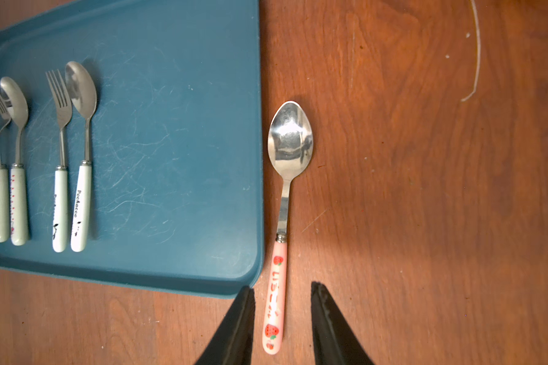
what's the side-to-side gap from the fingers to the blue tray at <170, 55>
About 106 mm to the left.
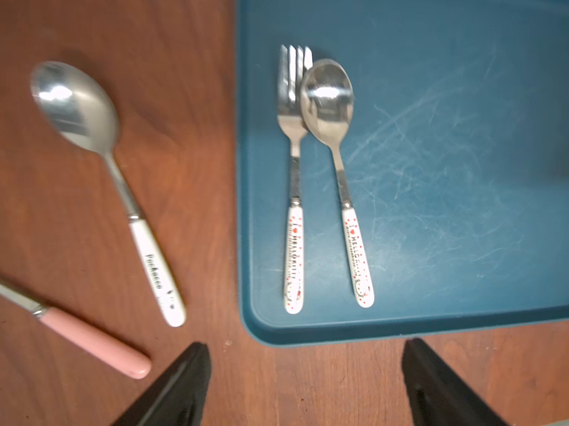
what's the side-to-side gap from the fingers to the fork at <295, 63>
About 10 mm to the left.
